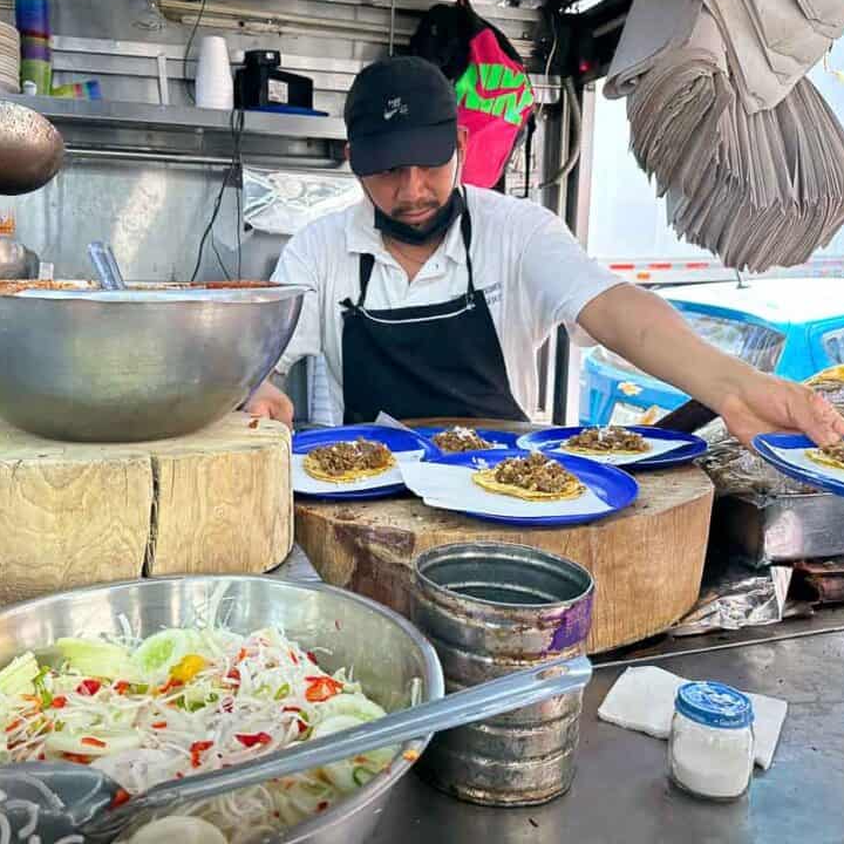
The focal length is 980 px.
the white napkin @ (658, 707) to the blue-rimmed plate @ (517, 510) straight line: 223 millimeters
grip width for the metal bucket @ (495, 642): 100 millimeters
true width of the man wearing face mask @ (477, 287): 422 millimeters
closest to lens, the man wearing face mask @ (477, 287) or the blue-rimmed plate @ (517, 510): the blue-rimmed plate
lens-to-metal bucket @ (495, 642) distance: 676 millimeters
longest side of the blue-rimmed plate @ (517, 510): 238 millimeters
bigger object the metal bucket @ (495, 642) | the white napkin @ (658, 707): the metal bucket
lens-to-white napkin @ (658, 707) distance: 818 millimeters
